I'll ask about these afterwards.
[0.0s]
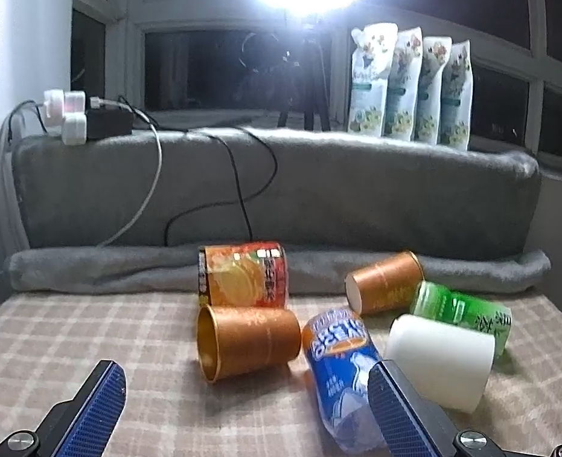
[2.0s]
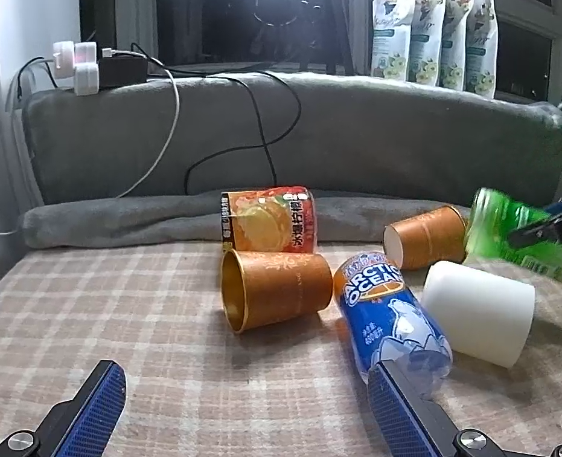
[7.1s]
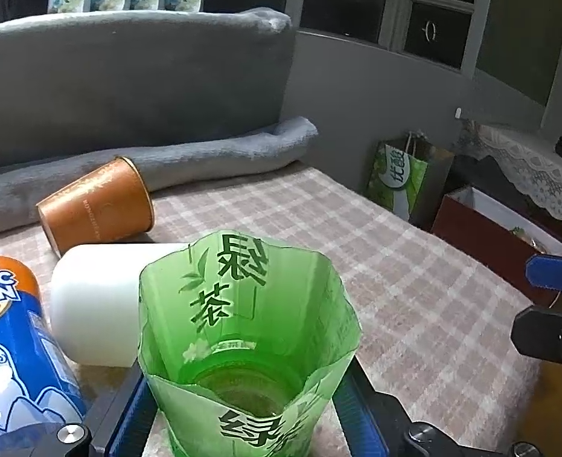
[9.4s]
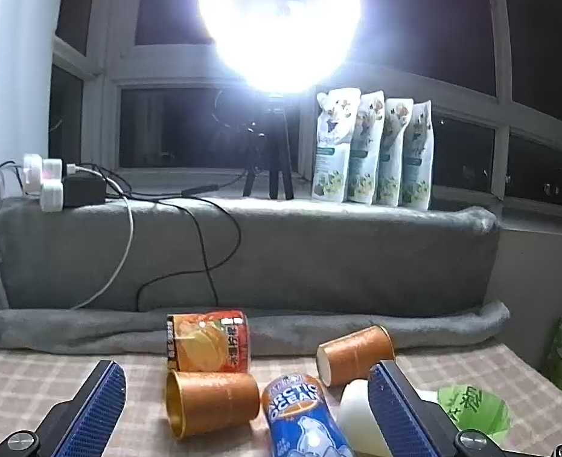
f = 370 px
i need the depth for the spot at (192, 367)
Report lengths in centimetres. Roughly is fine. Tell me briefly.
The spot at (192, 367) sits about 38 cm away.
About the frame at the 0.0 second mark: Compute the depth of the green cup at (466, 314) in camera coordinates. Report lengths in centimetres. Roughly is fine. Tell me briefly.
The camera is 35 cm from the green cup at (466, 314).
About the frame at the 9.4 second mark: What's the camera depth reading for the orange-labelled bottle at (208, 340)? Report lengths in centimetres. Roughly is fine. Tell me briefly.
Looks like 39 cm.
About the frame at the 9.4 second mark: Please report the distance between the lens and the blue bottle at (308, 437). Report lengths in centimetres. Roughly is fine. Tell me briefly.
It's 25 cm away.
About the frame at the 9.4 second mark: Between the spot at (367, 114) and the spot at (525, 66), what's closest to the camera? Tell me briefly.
It's the spot at (367, 114).
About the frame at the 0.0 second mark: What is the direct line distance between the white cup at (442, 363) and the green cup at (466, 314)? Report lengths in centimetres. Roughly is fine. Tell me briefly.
I get 10 cm.
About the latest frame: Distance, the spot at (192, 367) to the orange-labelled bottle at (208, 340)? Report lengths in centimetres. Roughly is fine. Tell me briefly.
Close to 3 cm.
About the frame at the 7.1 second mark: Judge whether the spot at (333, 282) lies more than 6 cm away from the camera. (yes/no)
Yes.
